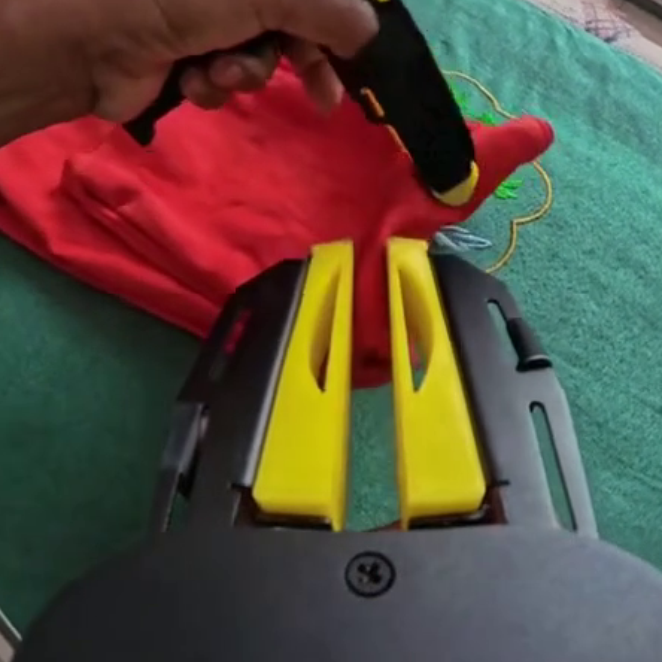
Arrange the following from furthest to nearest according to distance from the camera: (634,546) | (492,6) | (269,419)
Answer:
1. (492,6)
2. (634,546)
3. (269,419)

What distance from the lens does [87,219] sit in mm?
277

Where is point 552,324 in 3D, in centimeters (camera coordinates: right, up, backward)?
(15.2, 0.1, -26.5)

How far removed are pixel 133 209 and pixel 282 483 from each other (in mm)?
254

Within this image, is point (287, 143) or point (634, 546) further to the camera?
point (287, 143)

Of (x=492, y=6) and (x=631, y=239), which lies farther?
(x=492, y=6)

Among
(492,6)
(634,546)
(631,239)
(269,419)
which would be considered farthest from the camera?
(492,6)

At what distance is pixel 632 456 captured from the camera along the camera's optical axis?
22.7 cm

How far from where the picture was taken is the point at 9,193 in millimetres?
274

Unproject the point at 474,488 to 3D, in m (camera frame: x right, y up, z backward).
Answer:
(0.023, -0.027, -0.065)

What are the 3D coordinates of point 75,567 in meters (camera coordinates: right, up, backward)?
(-0.156, -0.147, -0.213)

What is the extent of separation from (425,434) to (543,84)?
46.6 centimetres

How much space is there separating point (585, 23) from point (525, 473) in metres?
0.737

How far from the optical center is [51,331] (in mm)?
265

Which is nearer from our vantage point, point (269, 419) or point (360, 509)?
point (269, 419)

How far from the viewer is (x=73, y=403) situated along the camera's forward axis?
0.249 meters

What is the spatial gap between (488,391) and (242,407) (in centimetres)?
4.7

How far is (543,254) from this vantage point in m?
0.288

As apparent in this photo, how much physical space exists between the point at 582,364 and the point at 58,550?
357 millimetres

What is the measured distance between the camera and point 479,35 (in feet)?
1.299

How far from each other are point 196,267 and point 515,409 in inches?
8.80

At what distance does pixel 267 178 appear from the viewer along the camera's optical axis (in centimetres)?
28.9

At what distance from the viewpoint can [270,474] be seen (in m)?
0.071
